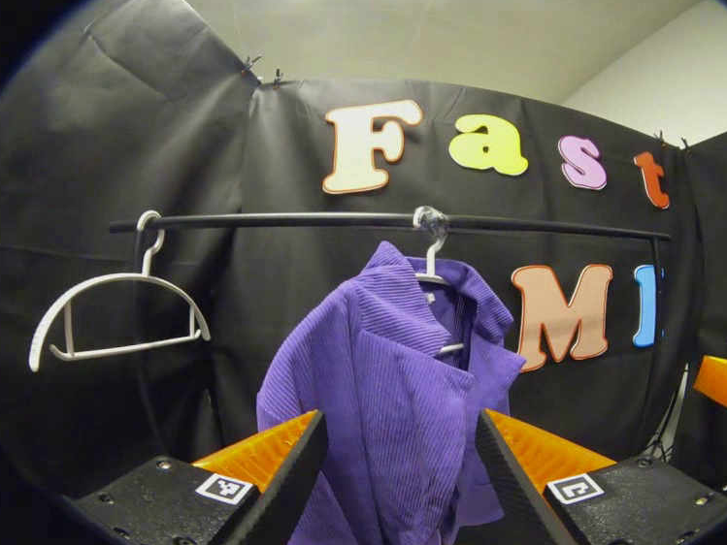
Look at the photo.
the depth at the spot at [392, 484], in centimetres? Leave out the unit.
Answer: 20.5
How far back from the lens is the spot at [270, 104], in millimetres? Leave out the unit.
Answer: 810
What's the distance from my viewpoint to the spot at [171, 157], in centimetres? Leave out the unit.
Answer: 50.4
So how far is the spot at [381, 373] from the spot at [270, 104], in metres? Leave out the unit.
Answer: 0.952
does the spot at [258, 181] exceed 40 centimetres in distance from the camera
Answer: yep
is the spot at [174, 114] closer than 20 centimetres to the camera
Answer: nope
